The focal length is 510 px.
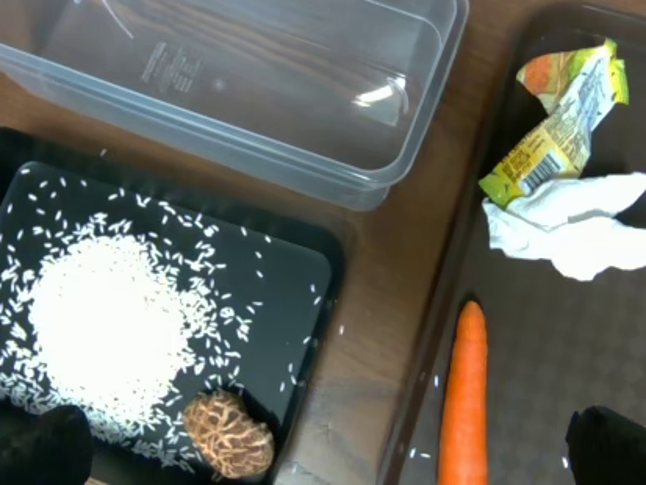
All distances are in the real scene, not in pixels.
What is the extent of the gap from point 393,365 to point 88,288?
21.8 centimetres

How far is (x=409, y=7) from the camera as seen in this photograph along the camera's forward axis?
0.315 metres

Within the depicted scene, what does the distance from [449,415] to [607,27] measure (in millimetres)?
311

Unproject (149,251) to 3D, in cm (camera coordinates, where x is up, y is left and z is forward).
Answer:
(-0.6, 12.3, 36.2)

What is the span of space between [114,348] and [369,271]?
0.182 m

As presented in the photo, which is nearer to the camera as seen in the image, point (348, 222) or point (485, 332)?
point (485, 332)

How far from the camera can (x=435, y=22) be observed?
30.6 centimetres

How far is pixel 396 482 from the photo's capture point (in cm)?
32.0

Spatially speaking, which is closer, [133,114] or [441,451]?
[441,451]

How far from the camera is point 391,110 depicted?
14.75 inches

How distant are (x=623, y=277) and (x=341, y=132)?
220 millimetres

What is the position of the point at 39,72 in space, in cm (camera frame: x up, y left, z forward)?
(10.3, 17.2, 31.3)

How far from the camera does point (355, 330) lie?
34.5 cm

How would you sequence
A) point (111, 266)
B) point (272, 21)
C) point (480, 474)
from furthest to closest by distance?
point (272, 21) > point (111, 266) > point (480, 474)

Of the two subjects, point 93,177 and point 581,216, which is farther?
point 93,177

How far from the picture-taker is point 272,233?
0.360m

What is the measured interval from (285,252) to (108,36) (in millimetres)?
226

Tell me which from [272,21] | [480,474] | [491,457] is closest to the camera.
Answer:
[480,474]

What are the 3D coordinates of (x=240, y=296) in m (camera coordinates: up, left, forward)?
(-0.037, 0.057, 0.352)

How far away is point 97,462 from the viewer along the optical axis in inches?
12.85

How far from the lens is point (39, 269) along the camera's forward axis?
363mm

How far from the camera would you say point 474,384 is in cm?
31.7

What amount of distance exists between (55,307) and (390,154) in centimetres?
25.9
